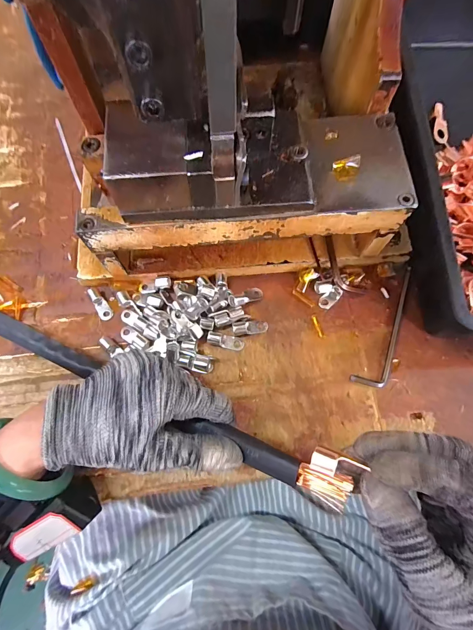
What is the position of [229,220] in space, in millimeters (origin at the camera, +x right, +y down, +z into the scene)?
(-5, -65, 229)

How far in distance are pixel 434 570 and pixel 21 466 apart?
22.7 cm

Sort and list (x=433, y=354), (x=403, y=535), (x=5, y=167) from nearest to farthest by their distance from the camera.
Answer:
(x=403, y=535) < (x=433, y=354) < (x=5, y=167)

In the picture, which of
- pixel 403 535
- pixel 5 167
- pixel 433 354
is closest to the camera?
pixel 403 535

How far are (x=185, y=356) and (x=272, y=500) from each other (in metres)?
0.256

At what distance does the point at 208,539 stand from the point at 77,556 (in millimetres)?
139

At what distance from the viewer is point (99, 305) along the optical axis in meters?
0.292

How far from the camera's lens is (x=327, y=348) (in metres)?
0.283

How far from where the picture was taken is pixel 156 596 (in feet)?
0.982

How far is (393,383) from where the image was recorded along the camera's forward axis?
272 millimetres

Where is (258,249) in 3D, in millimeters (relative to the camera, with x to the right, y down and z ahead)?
(20, -59, 298)

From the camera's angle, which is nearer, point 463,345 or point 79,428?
point 79,428

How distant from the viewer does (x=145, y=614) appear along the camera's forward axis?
0.963 feet

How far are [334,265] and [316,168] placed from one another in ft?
0.271

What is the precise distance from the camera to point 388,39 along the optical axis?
25.0cm

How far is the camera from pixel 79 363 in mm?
253

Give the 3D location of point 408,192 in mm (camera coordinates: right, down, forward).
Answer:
(120, -85, 236)

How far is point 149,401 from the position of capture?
184 mm

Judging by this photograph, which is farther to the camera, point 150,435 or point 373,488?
point 150,435

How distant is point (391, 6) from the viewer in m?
0.245

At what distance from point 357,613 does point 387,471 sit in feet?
0.844

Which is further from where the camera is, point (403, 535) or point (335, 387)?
point (335, 387)
